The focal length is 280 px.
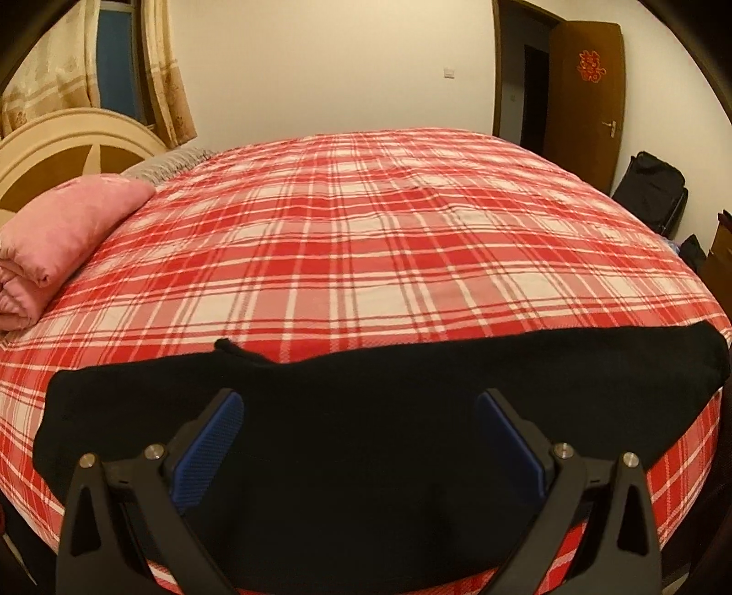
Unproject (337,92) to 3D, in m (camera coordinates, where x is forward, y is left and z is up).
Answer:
(1.518, 0.139, 1.542)

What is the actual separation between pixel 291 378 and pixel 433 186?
0.451 meters

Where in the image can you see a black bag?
(650,192)

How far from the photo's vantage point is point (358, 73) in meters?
1.459

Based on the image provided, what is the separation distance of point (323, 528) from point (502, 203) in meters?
0.513

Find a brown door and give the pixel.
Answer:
(586, 101)

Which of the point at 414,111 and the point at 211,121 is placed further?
the point at 414,111

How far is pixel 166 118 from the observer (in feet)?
3.550

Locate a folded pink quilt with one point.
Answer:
[60,243]

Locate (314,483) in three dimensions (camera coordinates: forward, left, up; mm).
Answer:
(139, 25, -99)

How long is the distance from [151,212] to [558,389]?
844 millimetres

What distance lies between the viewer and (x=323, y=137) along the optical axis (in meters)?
1.093

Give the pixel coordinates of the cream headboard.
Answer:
[69,137]

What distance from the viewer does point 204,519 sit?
116 mm

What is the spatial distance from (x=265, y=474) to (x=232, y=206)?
0.491 metres

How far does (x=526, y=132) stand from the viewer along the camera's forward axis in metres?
2.971

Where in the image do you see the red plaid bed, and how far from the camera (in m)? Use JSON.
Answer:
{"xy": [366, 238], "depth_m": 0.356}

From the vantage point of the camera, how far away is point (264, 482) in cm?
13.9

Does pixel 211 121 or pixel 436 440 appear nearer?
pixel 436 440

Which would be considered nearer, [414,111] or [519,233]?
[519,233]

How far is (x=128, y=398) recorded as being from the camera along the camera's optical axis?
164mm

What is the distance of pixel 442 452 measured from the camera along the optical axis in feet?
0.482
